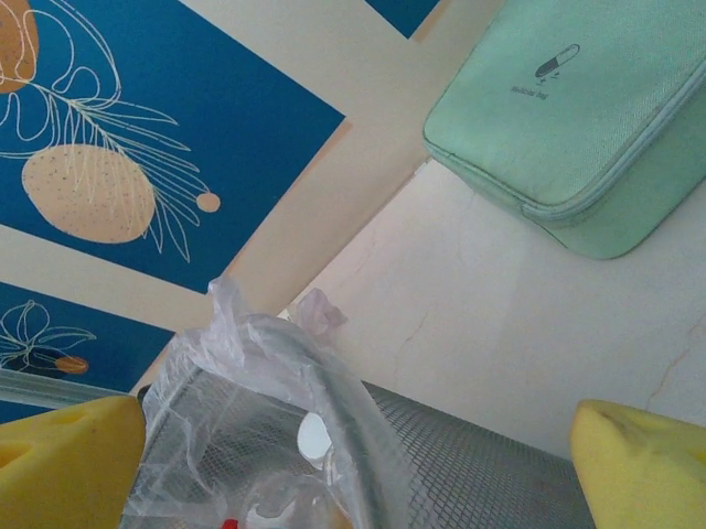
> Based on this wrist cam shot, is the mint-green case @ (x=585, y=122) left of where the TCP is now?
No
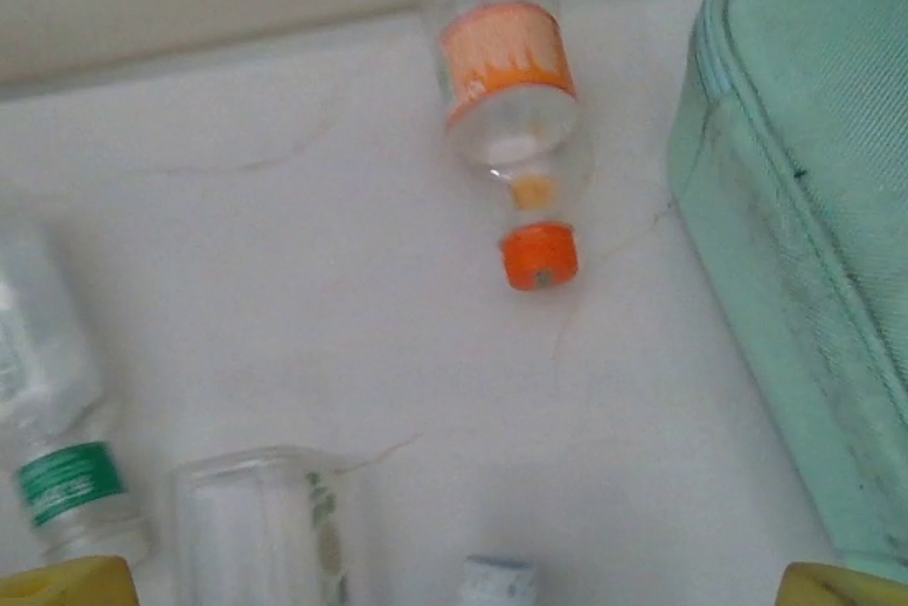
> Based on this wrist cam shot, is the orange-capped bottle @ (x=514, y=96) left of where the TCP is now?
No
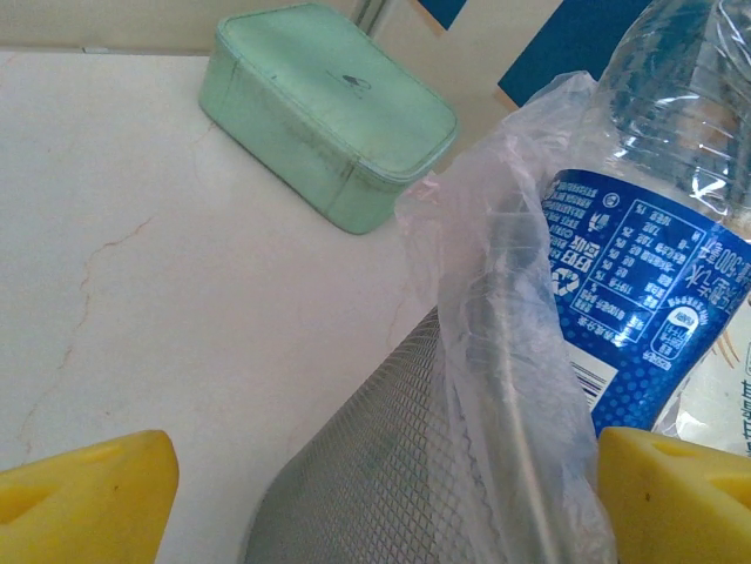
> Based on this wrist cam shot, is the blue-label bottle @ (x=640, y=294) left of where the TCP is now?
No
